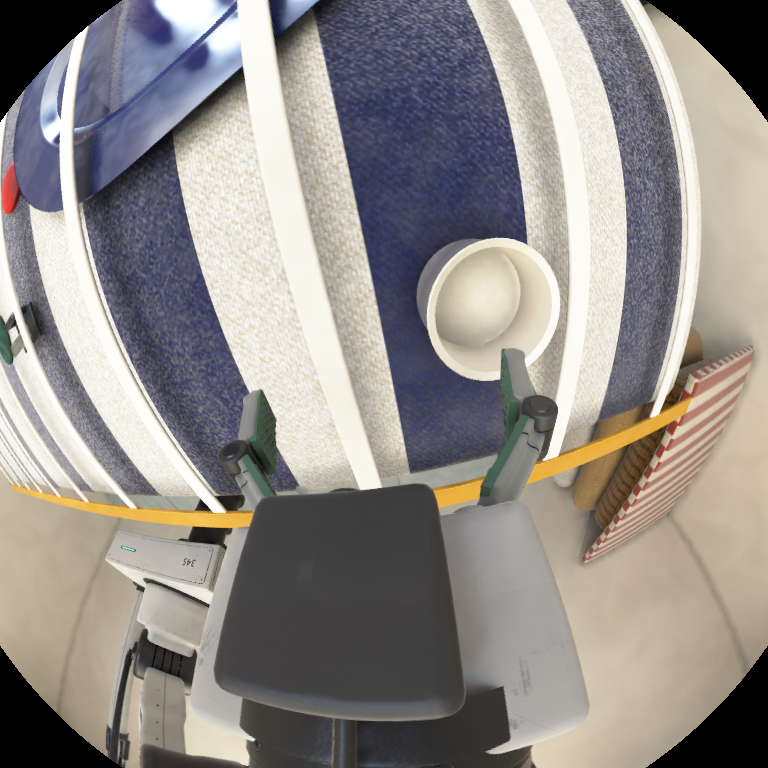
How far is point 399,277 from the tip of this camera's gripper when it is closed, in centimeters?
10.8

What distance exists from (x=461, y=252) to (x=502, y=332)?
11.2 cm

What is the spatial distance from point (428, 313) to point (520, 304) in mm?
111

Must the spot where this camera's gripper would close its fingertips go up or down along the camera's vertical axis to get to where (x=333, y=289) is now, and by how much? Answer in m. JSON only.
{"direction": "up", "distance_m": 0.079}

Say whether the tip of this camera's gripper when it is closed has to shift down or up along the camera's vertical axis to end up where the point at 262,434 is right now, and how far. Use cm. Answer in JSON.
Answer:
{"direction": "down", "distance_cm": 2.4}

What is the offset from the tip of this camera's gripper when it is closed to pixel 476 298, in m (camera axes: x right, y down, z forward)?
(0.082, -0.076, 0.069)

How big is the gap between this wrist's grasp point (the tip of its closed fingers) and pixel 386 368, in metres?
0.104

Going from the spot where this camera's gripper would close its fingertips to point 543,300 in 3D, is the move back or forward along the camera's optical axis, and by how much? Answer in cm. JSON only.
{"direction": "forward", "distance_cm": 3.1}

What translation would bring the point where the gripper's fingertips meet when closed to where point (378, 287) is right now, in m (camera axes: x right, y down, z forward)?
(-0.003, -0.081, 0.063)

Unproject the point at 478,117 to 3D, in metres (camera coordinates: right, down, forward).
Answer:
(0.078, -0.219, 0.146)

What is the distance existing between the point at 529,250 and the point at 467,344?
0.355 ft

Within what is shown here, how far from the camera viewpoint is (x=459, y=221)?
196 mm

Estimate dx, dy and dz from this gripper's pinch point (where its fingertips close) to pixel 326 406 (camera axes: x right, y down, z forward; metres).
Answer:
(-0.056, 0.021, 0.120)

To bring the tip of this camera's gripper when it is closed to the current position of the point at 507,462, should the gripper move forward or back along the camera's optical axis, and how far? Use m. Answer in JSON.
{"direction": "back", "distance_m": 0.077}

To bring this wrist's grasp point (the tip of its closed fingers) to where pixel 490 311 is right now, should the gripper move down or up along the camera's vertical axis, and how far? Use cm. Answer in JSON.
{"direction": "up", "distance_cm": 6.7}

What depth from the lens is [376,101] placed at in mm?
138

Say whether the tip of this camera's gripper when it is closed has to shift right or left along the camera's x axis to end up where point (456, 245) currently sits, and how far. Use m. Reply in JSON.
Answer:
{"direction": "right", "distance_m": 0.055}

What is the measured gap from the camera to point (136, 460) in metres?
0.309

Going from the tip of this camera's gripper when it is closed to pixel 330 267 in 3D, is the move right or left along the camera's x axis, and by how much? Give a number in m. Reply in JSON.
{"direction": "left", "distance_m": 0.042}

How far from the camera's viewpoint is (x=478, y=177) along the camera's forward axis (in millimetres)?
176
